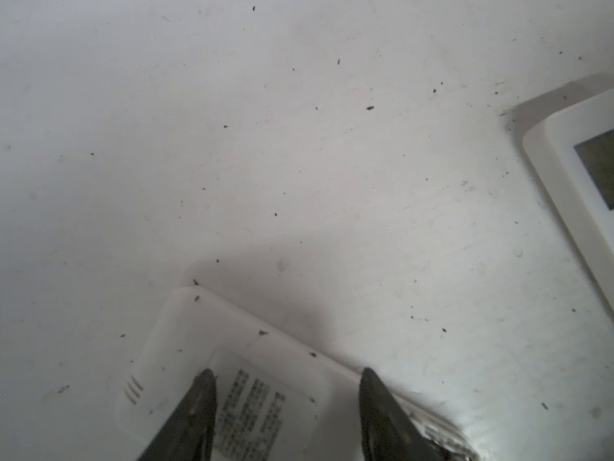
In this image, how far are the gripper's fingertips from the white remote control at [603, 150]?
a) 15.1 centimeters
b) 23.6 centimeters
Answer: a
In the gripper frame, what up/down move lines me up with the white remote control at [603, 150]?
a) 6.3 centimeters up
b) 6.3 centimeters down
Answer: a
